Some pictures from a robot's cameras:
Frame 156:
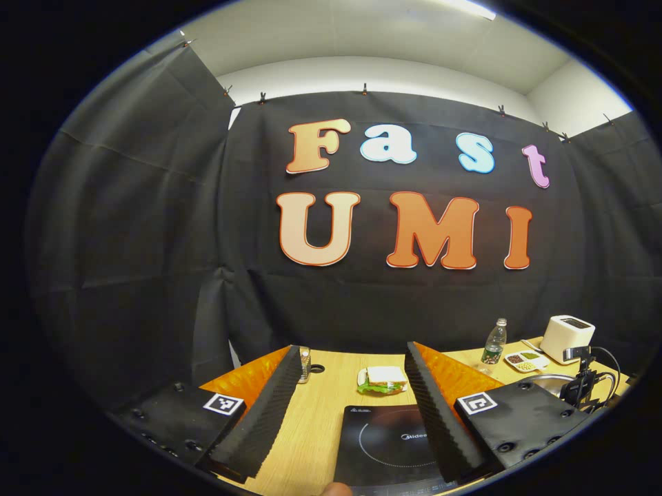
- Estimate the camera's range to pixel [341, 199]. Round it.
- Pixel [341, 199] appears at a camera distance of 32 inches.
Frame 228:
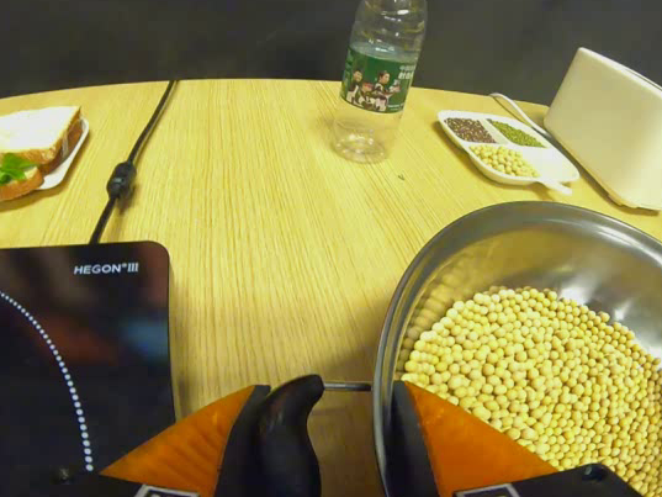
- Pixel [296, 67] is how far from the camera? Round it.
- The z-distance from the camera to pixel [296, 67] is 21 inches.
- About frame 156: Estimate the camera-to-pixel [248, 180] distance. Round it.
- The depth of pixel [248, 180] is 34 inches.
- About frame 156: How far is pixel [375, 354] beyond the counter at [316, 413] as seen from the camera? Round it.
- The extra depth of pixel [375, 354] over the counter at [316, 413] is 16 inches.
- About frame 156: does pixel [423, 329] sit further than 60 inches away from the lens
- Nope
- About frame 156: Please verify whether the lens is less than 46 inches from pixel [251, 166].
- Yep
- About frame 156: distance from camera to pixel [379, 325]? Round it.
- The z-distance from the camera to pixel [379, 325] is 31 inches.
